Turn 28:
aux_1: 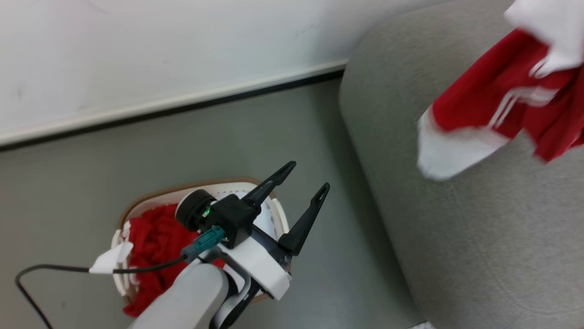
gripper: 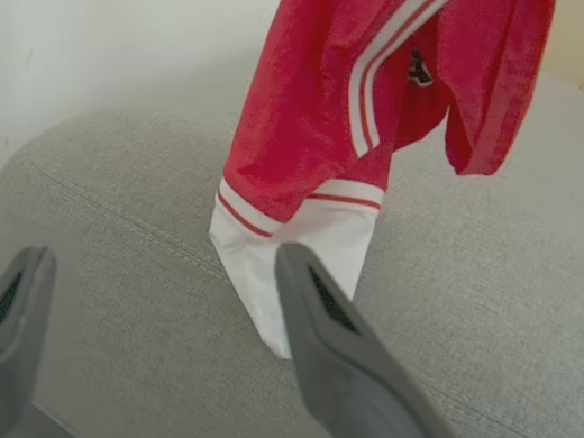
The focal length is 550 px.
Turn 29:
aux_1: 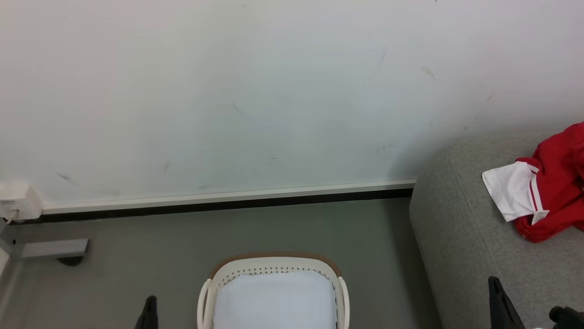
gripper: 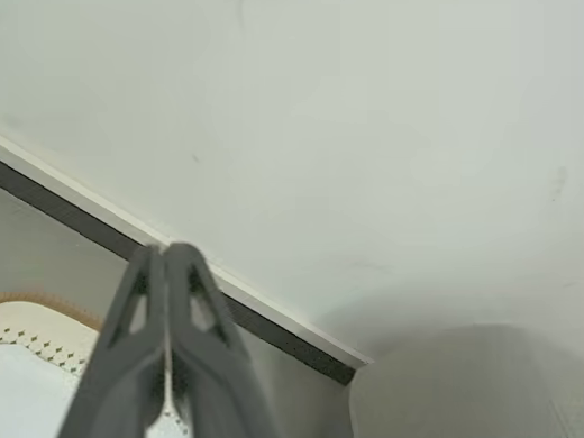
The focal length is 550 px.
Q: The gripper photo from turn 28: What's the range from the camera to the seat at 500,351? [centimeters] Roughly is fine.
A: Approximately 38 cm.
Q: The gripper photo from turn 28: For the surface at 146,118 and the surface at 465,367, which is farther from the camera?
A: The farther one is the surface at 146,118.
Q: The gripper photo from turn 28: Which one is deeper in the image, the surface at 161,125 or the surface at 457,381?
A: It's the surface at 161,125.
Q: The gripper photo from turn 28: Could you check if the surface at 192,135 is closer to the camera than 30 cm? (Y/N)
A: N
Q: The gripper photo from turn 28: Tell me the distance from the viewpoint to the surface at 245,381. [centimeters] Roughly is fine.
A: Approximately 37 cm.
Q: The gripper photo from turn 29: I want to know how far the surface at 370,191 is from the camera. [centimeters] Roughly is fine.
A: Depth: 71 cm.
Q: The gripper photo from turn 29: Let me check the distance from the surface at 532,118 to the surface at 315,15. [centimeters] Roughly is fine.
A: About 27 cm, straight-line.
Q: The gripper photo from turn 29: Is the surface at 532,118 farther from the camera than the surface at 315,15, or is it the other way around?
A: The surface at 532,118, it's more distant.
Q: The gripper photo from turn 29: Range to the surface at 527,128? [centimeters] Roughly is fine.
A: It's roughly 67 cm from the lens.
